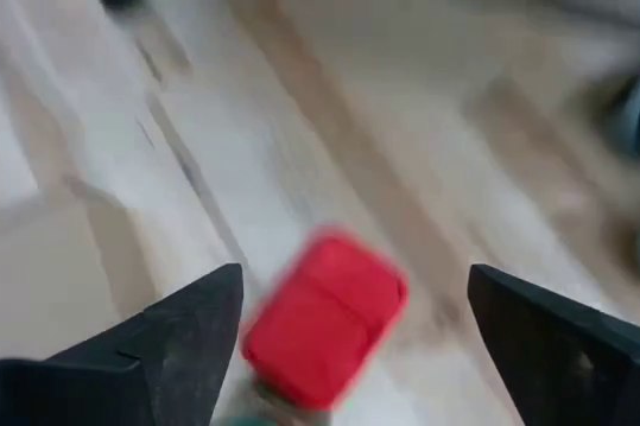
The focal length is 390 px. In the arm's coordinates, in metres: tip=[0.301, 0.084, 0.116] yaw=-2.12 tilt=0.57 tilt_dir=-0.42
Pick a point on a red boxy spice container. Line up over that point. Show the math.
Red boxy spice container: at (325, 318)
Going straight down, the gripper lands at: (358, 285)
Error right in the image ~ -0.013 m
Error up in the image ~ -0.013 m
Image right, in the arm's axes = (cos(yaw), sin(yaw)) = (cos(-2.12), sin(-2.12)) = (-0.522, -0.853)
Image up, in the arm's axes = (-sin(yaw), cos(yaw)) = (0.853, -0.522)
Move = error right * image right + error up * image up = -0.013 * (-0.522, -0.853) + (-0.013) * (0.853, -0.522) = (-0.004, 0.018) m
New position = tip + move = (0.301, 0.084) + (-0.004, 0.018) = (0.297, 0.102) m
Length of the move = sqrt((-0.004)**2 + 0.018**2) = 0.018 m
Lined up before the move (within 0.02 m)? 0.018 < 0.02, so yes
